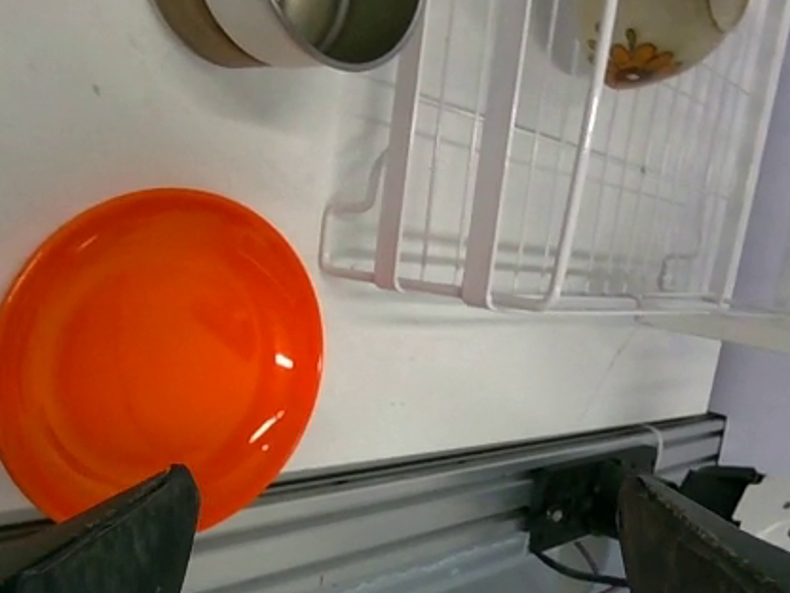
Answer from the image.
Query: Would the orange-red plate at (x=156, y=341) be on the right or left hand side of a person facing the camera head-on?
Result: Right
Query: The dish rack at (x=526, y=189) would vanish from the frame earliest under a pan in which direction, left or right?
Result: Left
